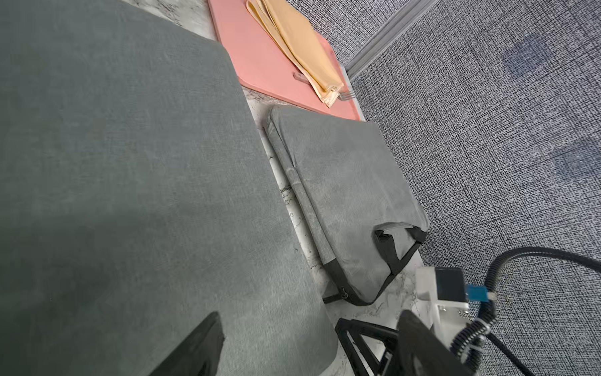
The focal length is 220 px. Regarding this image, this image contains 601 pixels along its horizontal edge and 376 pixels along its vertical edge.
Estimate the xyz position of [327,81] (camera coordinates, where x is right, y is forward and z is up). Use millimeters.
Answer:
(64, 517, 226)

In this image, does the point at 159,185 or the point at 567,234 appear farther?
the point at 567,234

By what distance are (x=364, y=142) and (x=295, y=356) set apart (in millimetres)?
394

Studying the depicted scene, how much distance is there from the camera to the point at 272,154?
0.332 m

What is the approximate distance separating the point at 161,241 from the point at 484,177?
2.202 ft

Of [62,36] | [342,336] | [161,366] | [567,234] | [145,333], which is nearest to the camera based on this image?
[161,366]

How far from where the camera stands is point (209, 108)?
242 millimetres

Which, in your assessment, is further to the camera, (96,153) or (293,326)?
(293,326)

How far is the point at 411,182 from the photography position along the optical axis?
656 millimetres

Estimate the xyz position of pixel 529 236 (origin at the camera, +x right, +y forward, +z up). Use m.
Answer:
(0.512, 0.490, -0.102)

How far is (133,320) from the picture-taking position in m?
0.135

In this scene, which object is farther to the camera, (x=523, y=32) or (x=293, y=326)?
(x=523, y=32)

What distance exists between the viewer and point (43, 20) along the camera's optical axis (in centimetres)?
16.3

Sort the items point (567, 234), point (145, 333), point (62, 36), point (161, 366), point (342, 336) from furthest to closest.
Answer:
point (567, 234) → point (342, 336) → point (62, 36) → point (145, 333) → point (161, 366)

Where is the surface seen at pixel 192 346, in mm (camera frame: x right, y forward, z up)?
(-35, 72, -48)

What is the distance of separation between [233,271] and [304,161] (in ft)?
0.598

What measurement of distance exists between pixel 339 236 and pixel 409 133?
0.488 m

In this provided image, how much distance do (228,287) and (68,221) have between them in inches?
4.26

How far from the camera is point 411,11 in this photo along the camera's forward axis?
2.098 feet

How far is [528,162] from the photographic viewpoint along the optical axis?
48.9 centimetres

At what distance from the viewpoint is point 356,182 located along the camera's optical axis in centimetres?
39.5

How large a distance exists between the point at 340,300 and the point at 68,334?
276mm

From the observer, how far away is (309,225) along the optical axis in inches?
11.86
